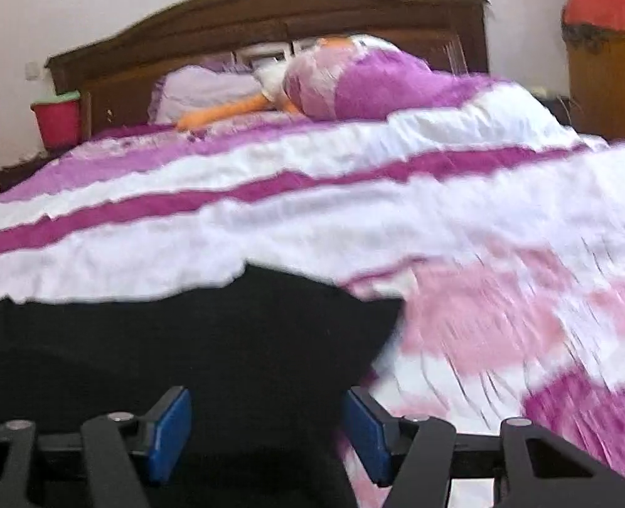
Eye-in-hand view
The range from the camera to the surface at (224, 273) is 0.4 metres.
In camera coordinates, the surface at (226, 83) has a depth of 1.9 metres.
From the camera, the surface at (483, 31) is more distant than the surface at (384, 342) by 1.7 metres.
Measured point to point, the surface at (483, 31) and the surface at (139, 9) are 1.7 metres apart.
